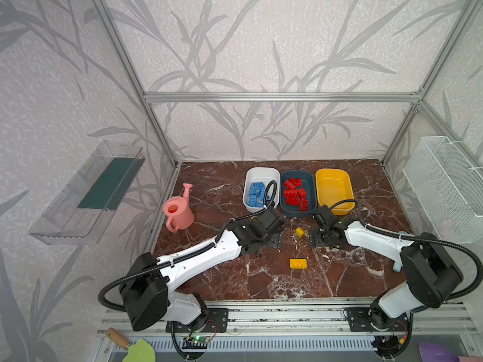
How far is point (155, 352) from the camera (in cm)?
68.9
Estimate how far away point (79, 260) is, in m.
0.67
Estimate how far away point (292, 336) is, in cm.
73.7
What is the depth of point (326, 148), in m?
1.21
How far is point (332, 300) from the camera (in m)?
0.82
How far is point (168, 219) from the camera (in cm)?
88.8
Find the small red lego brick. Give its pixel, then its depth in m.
(301, 192), 1.061 m
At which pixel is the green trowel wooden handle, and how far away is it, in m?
(119, 339), 0.702 m
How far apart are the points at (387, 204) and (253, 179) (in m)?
0.66
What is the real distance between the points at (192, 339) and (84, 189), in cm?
58.3
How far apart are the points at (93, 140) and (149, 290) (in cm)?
58.3
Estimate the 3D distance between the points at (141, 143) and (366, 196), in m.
1.08
